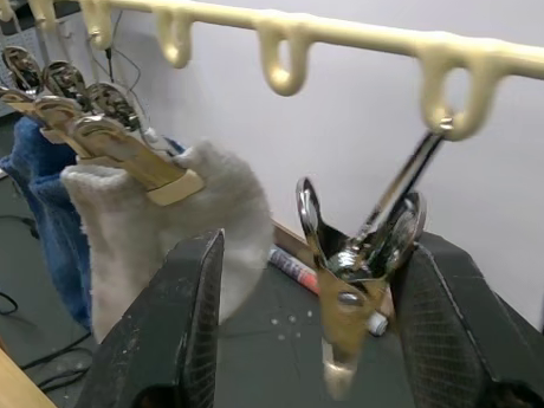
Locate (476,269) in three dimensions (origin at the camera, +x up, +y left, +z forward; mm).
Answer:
(-11, -33, 78)

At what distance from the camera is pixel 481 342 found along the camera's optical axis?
6.3 cm

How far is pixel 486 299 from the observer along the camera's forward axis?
0.232ft

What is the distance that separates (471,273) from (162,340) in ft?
0.162

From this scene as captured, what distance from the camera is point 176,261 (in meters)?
0.081

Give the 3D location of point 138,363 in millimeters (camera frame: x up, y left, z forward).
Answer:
(-21, 17, 61)

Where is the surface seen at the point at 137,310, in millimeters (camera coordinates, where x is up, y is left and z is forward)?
(-16, 20, 70)

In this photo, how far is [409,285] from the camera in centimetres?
8.8

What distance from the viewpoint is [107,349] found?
0.064 meters

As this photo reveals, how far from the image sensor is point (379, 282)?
9.9 cm

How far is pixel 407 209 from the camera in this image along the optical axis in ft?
0.324

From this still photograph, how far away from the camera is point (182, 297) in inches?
2.82

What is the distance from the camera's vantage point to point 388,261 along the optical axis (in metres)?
0.097
